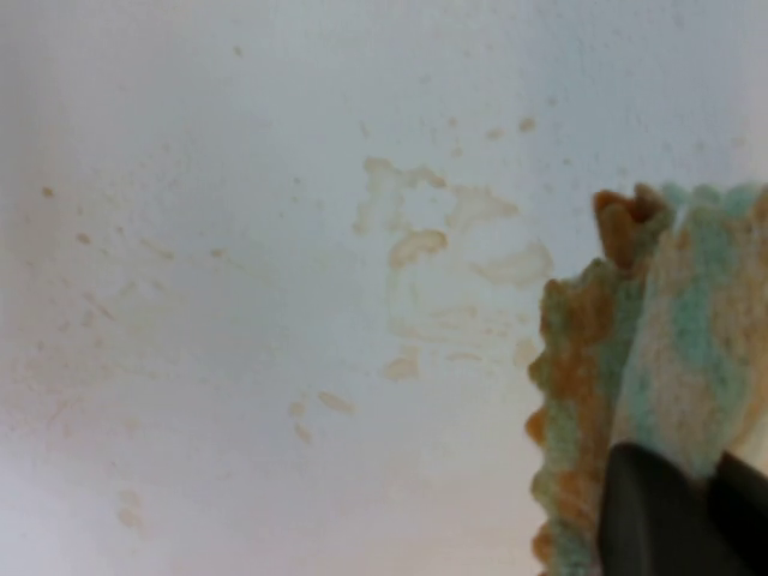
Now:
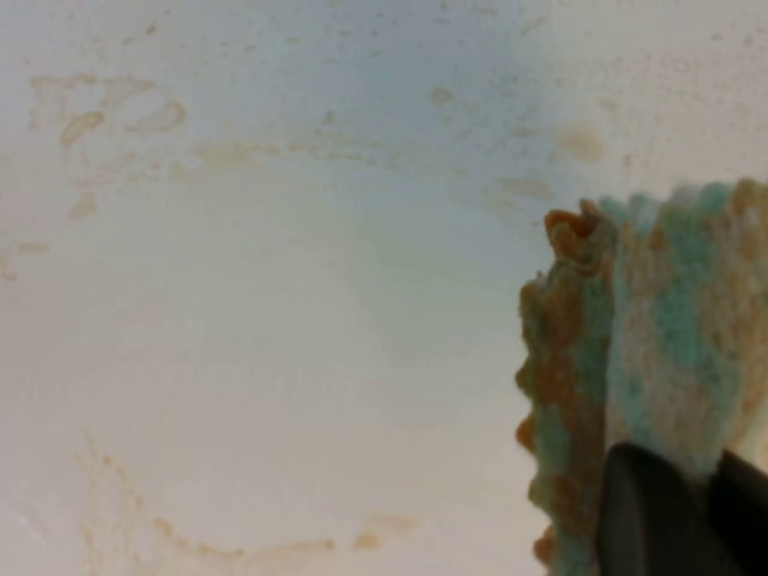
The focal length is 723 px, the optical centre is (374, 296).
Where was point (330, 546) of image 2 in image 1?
out of view
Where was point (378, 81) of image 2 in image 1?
out of view
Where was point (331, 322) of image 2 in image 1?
out of view
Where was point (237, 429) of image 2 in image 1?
out of view
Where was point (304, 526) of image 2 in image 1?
out of view
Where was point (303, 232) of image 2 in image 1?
hidden
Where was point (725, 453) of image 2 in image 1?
on the gripper
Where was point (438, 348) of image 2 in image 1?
out of view
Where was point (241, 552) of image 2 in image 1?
out of view
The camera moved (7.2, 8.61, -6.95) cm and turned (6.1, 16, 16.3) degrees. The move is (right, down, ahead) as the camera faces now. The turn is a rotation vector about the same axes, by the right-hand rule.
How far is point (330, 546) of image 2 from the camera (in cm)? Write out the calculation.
Same point in image 1: out of view, so can't triangulate
Estimated depth ≈ 23.6 cm
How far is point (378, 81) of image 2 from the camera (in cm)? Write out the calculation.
Same point in image 1: out of view, so can't triangulate
Estimated depth ≈ 29.8 cm
